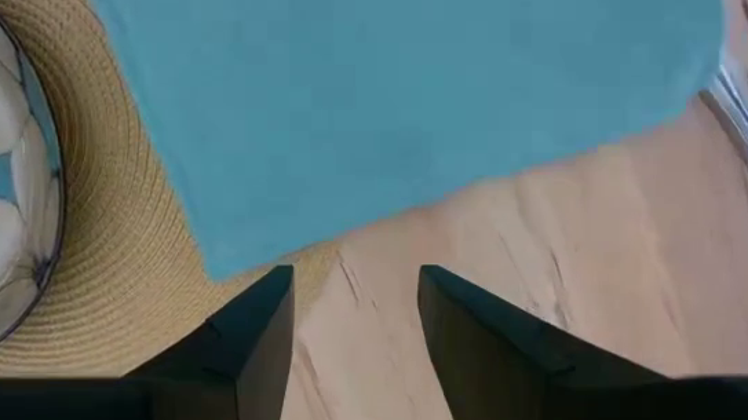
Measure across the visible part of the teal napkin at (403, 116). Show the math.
Real span ≈ 24.6 cm
Opposite edges: (142, 116), (672, 116)
Span in the image = 672 - 142 = 530 px
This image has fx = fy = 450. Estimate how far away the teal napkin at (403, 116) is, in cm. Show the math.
Distance = focal length × real span / span in the image = 450 × 24.6 / 530 = 20.9 cm
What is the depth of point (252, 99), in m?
0.21
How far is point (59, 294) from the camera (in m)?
0.24
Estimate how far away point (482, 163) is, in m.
0.21
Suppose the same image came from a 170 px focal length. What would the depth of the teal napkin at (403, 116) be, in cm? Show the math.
Distance = focal length × real span / span in the image = 170 × 24.6 / 530 = 7.9 cm
